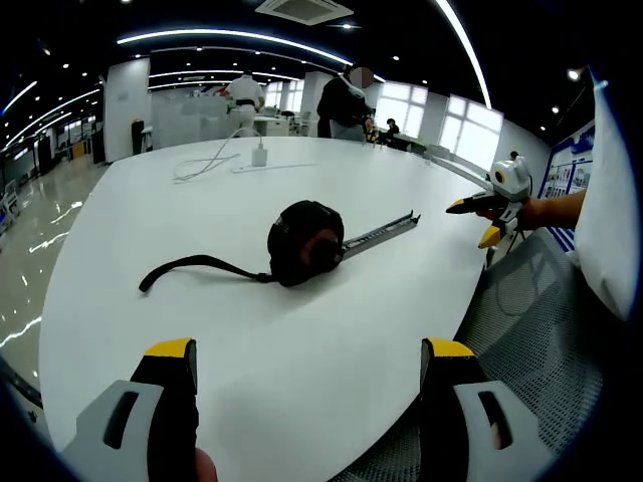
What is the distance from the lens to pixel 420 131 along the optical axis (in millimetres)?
4714

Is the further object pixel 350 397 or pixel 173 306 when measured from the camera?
pixel 173 306

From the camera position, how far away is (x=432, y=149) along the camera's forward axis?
3838mm

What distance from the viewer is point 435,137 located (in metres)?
4.481

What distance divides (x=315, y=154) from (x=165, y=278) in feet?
2.571

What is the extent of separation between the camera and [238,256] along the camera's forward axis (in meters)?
0.260

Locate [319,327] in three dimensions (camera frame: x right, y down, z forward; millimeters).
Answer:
(3, 81, 196)

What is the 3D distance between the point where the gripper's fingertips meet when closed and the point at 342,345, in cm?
7.9

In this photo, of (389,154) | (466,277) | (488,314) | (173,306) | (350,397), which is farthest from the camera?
(389,154)

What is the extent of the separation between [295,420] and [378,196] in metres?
0.512

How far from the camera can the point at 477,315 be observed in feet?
0.795

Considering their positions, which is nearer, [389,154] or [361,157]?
[361,157]

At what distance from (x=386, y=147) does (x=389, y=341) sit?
6.255ft

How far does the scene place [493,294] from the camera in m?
0.270

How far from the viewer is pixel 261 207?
1.233 ft

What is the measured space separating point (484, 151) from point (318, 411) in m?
5.965

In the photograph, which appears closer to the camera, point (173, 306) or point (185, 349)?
point (185, 349)

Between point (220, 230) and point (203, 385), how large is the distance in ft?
0.739

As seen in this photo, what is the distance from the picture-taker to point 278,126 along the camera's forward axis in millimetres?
2912

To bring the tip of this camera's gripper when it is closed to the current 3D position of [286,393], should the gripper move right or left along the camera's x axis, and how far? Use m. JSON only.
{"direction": "left", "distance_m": 0.027}

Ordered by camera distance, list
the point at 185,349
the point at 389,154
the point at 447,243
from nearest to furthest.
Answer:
the point at 185,349, the point at 447,243, the point at 389,154

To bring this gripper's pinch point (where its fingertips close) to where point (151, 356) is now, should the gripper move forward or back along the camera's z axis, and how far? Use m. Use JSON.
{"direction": "back", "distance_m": 0.054}

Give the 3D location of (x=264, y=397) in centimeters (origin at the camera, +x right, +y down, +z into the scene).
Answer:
(-4.1, 11.8, 13.1)

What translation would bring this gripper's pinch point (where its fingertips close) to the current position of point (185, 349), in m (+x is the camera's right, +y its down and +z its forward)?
(-0.063, -0.011, -0.042)

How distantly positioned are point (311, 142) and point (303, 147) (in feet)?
0.733

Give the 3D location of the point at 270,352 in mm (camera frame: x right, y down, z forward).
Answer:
(-40, 94, 165)

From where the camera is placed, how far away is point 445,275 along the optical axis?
0.296 metres
